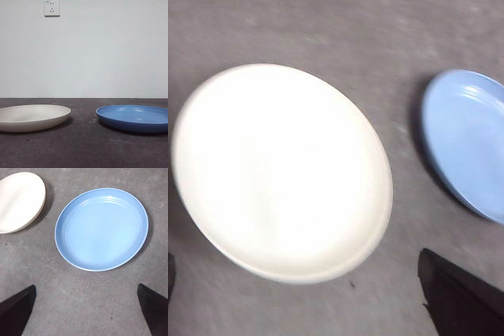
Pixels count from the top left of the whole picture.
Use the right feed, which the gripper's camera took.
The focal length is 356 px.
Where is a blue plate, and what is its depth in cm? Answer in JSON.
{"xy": [486, 146], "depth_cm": 45.3}
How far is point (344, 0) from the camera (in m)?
0.465
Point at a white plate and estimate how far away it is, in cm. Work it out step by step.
Position in the image: (282, 170)
Edges: (197, 88), (366, 257)
Span in pixels = √((366 − 197)² + (257 − 88)²) = 239 px
True span ≈ 21.0 cm
Distance from the camera = focal length × true span / span in pixels = 356 × 21.0 / 239 = 31.3 cm
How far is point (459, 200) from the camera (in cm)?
41.0
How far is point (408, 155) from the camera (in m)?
0.408
